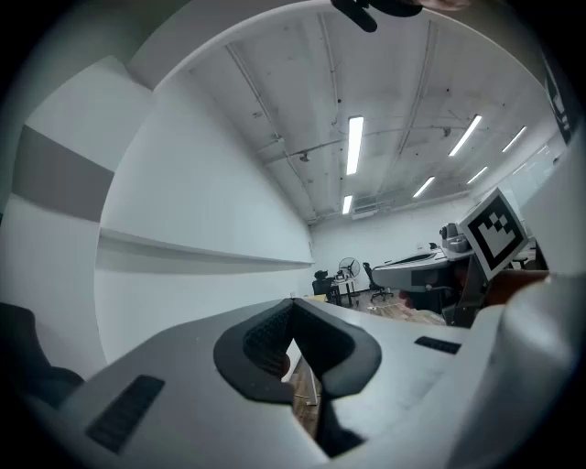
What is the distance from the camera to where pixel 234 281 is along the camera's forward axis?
1.187 m

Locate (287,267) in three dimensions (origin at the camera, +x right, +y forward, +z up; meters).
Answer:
(-0.107, 2.571, -0.653)

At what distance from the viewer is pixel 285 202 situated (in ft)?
9.600

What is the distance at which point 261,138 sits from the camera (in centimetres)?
173.1

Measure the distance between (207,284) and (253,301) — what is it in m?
0.614

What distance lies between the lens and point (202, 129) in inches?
35.01

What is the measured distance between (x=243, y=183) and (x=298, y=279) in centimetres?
235.5

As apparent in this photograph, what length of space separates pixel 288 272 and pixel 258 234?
4.415 ft

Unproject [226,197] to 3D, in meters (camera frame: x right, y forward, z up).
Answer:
(-0.564, 1.096, 0.301)

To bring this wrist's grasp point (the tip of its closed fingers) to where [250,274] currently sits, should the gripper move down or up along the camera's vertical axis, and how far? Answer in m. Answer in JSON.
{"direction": "down", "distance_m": 0.404}

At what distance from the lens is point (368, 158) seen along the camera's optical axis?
2.680 meters

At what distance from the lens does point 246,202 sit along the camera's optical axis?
4.589 ft

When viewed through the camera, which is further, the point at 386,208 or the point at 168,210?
the point at 386,208

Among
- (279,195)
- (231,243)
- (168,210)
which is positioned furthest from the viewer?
(279,195)

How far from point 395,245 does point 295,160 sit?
457.2 centimetres

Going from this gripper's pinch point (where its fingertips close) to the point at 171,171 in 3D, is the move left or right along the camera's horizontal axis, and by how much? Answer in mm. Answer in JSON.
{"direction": "left", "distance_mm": 712}

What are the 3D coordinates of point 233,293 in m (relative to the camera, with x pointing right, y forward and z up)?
(-0.531, 1.118, -0.544)

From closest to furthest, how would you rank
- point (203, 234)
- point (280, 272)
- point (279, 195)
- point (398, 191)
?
point (203, 234) < point (280, 272) < point (279, 195) < point (398, 191)

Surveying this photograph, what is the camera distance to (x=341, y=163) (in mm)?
2746

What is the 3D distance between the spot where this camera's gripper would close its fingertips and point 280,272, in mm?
2196

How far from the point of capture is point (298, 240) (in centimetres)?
322.4

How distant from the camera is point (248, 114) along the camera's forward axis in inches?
53.44

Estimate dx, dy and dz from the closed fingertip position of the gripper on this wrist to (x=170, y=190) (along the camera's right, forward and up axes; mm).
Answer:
(-684, 493, 290)

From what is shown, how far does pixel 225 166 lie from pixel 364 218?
201.93 inches

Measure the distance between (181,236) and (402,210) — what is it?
6.374m

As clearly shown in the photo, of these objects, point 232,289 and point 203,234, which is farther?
point 232,289
